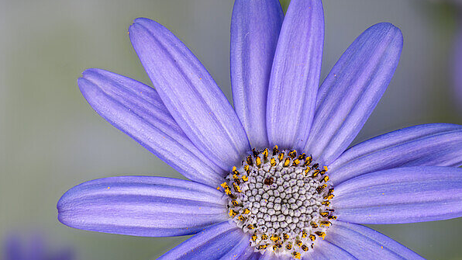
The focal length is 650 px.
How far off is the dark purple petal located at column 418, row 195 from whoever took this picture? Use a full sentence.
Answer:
Seen from the camera, the dark purple petal located at column 418, row 195 lies at a depth of 2.8 inches.
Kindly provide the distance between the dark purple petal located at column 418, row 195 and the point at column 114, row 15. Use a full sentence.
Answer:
distance from the dark purple petal located at column 418, row 195 to the point at column 114, row 15 is roughly 2.2 inches
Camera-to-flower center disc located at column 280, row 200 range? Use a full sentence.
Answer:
The estimated depth of the flower center disc located at column 280, row 200 from the camera is 3.0 inches.
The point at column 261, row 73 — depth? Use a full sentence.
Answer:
The range from the camera to the point at column 261, row 73 is 2.9 inches.
